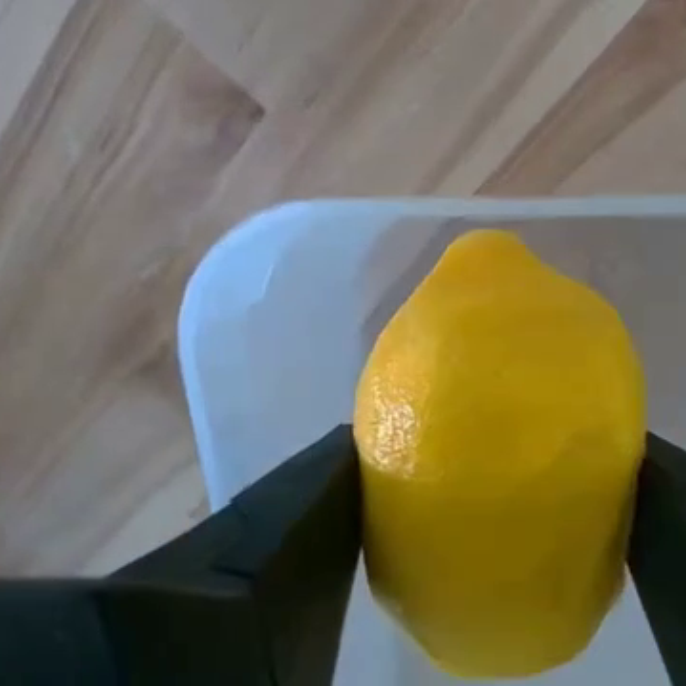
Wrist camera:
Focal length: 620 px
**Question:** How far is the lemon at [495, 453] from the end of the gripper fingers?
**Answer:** 29 mm

